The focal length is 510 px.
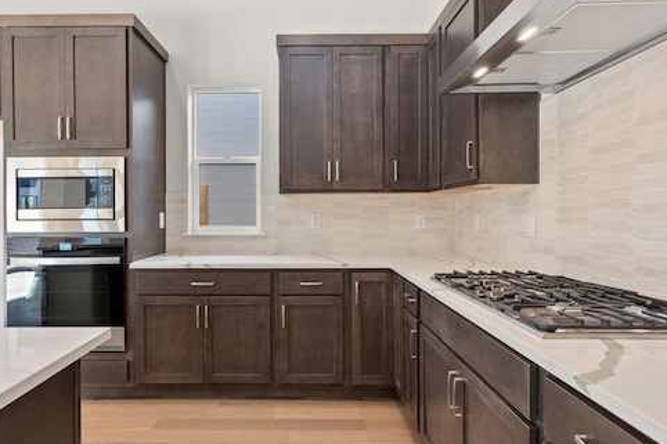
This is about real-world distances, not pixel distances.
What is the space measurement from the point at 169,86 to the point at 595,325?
3.50 metres

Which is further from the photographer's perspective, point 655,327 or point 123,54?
point 123,54

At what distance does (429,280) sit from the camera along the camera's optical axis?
251 centimetres

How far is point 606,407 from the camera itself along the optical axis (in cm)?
95

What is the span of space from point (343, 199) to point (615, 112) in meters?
2.18

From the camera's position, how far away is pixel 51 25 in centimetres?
319

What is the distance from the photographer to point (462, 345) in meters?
1.89

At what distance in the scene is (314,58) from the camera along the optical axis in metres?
3.60

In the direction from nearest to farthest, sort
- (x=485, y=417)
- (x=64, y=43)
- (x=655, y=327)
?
(x=655, y=327) < (x=485, y=417) < (x=64, y=43)

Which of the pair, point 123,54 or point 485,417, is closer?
point 485,417

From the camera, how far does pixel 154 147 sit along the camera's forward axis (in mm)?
3697

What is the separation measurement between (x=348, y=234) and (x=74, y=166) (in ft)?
6.60

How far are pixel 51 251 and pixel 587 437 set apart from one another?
3177 millimetres

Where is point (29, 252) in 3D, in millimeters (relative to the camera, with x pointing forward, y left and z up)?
(3215, 1970, -197)

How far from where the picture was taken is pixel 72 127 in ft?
10.6

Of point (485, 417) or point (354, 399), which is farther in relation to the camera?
point (354, 399)

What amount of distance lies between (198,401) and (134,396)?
431mm

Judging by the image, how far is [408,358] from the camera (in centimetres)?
287

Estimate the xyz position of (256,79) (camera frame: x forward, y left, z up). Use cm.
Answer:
(397, 60, 111)

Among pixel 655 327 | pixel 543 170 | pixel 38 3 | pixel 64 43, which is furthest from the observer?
pixel 38 3

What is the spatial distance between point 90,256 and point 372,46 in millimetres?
2388

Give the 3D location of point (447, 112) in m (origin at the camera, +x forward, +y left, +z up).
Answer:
(3.18, -0.69, 0.67)

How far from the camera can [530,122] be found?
2720 mm
